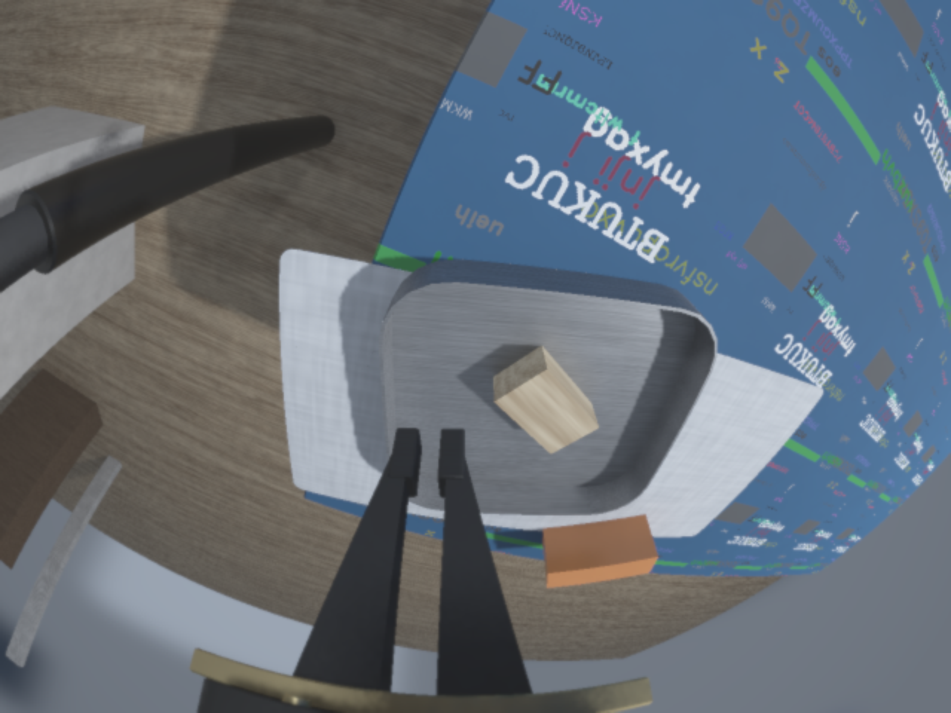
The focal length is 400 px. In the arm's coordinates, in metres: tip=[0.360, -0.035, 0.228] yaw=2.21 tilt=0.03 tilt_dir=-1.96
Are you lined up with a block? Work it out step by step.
Block: pixel (544, 401)
Where the gripper would land: (456, 254)
Error right in the picture: about 0.061 m
Error up in the picture: about -0.097 m
Picture right, in the arm's axes = (cos(yaw), sin(yaw)) = (cos(2.21), sin(2.21)) = (-0.597, 0.803)
Picture up, in the arm's axes = (-sin(yaw), cos(yaw)) = (-0.803, -0.597)
Move = error right * picture right + error up * picture up = 0.061 * (-0.597, 0.803) + (-0.097) * (-0.803, -0.597) = (0.041, 0.107) m
Target = tip + move = (0.360, -0.035) + (0.041, 0.107) = (0.401, 0.072) m
Length of the move = sqrt(0.041^2 + 0.107^2) = 0.115 m
Lined up (within 0.02 m)? 0.115 >= 0.02, so no
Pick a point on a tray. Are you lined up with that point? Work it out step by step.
Tray: pixel (590, 343)
Where the gripper would land: (456, 254)
Error right in the picture: about 0.097 m
Error up in the picture: about -0.066 m
Picture right, in the arm's axes = (cos(yaw), sin(yaw)) = (cos(2.21), sin(2.21)) = (-0.597, 0.803)
Picture up, in the arm's axes = (-sin(yaw), cos(yaw)) = (-0.803, -0.597)
Move = error right * picture right + error up * picture up = 0.097 * (-0.597, 0.803) + (-0.066) * (-0.803, -0.597) = (-0.005, 0.117) m
Target = tip + move = (0.360, -0.035) + (-0.005, 0.117) = (0.355, 0.082) m
Length of the move = sqrt((-0.005)^2 + 0.117^2) = 0.117 m
Lined up (within 0.02 m)? 0.117 >= 0.02, so no
